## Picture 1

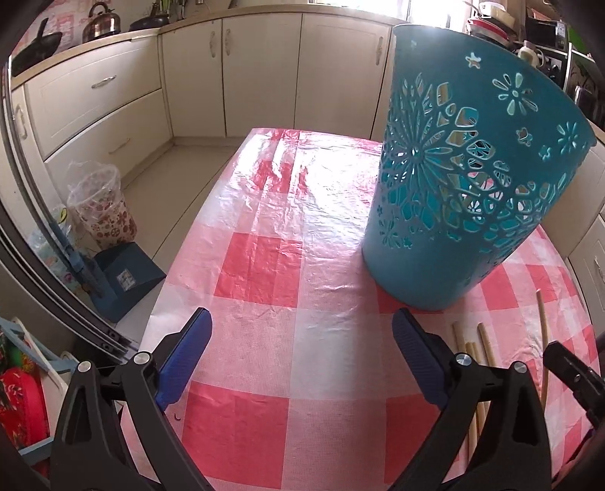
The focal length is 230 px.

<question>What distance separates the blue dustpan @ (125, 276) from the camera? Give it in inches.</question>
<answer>23.2</answer>
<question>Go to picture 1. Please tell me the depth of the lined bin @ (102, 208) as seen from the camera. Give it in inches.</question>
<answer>20.4</answer>
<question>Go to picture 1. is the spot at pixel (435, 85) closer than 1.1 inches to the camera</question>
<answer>no</answer>
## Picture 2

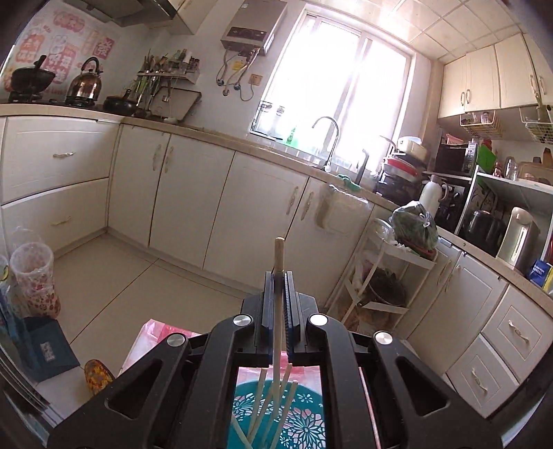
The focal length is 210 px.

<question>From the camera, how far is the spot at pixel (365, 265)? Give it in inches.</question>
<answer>36.8</answer>
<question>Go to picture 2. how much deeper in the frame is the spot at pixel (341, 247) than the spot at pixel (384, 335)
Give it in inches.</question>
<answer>39.1</answer>
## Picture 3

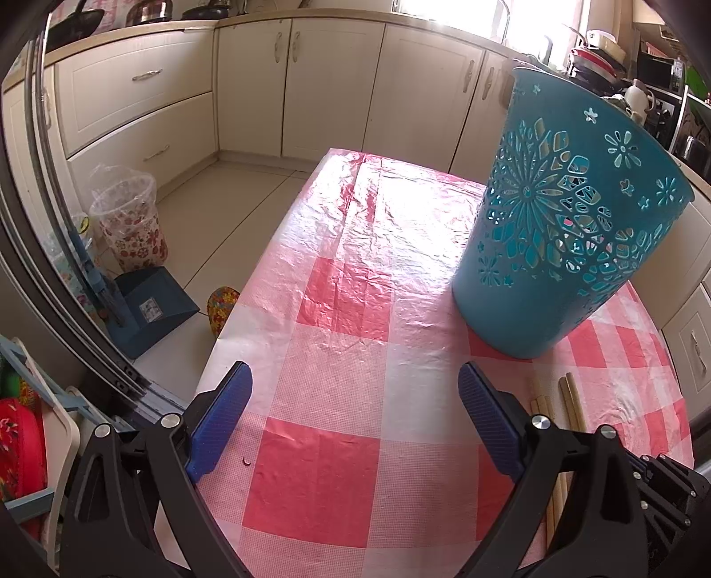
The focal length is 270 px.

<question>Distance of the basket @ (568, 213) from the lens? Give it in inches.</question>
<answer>3.5</answer>
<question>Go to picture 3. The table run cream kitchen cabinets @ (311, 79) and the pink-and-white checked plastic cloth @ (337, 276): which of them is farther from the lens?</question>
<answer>table run cream kitchen cabinets</answer>
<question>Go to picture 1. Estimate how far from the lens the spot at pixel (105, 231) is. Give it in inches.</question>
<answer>22.3</answer>
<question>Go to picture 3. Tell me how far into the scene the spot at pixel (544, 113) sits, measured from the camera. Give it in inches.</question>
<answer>3.1</answer>
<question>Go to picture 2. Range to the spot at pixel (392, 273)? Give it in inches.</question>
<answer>38.8</answer>
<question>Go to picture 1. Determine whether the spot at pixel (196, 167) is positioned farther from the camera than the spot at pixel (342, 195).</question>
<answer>yes</answer>
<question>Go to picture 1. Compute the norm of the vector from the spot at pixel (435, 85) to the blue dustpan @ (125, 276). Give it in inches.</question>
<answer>32.6</answer>
